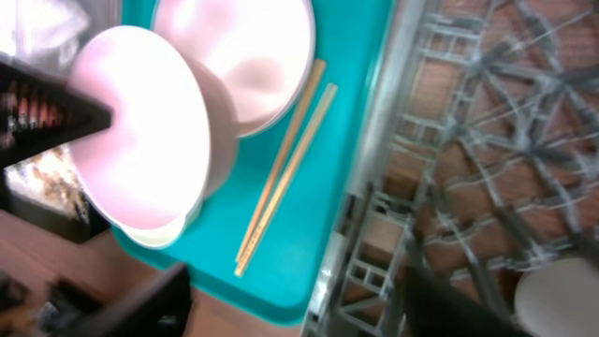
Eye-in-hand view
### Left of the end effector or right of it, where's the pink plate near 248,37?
Should be left.

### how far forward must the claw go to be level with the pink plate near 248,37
Still 10.3 inches.

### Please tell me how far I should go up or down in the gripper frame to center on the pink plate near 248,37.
It's 2.5 inches up in the gripper's frame.

